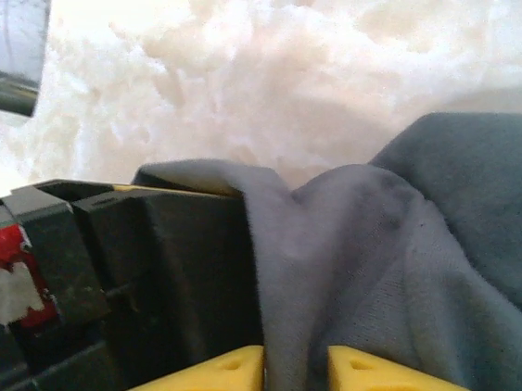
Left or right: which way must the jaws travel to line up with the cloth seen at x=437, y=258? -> right
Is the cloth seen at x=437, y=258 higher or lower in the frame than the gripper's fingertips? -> Higher
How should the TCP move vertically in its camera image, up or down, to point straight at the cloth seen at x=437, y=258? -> up
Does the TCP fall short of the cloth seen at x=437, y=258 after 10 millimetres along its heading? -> Yep
